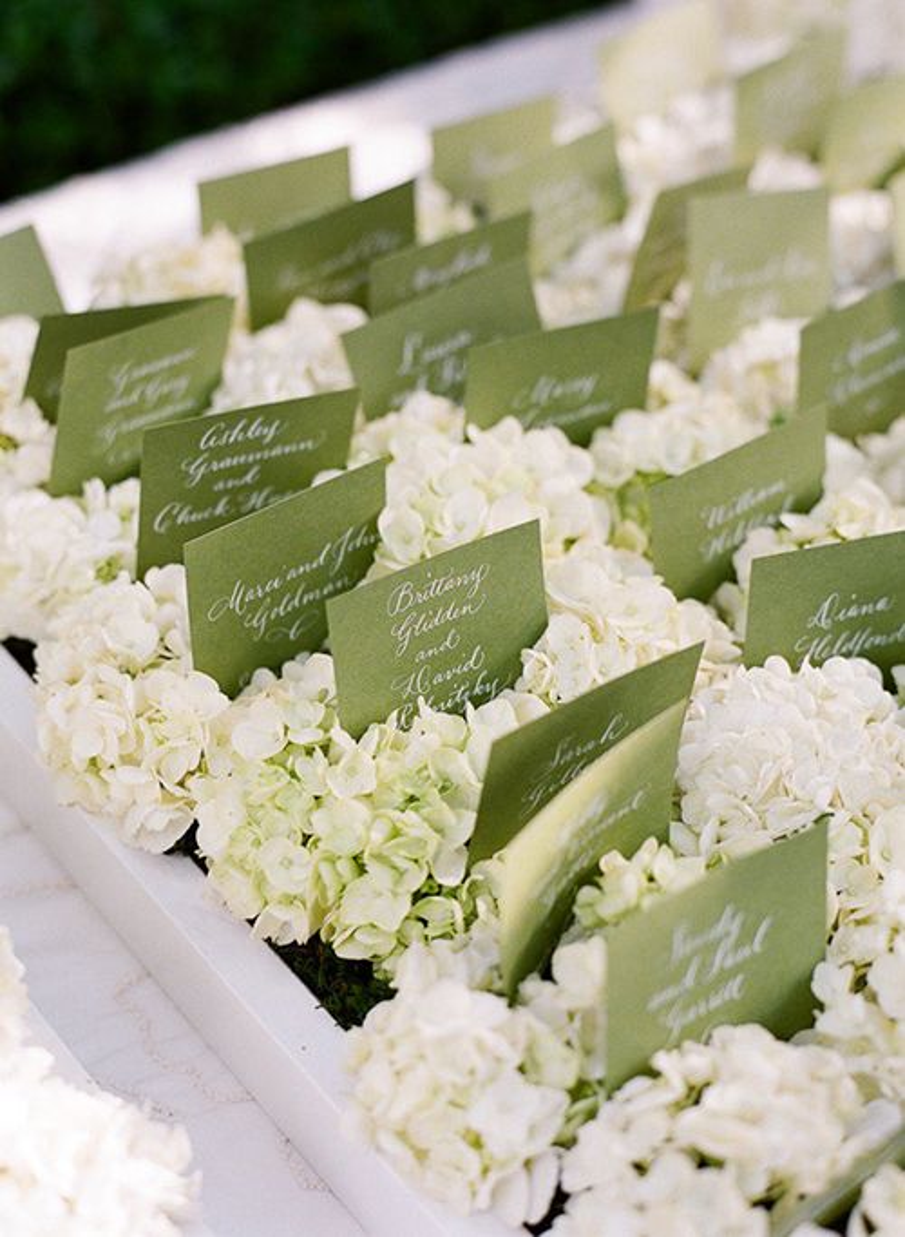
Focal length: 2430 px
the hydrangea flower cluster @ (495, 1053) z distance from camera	27.1 inches.
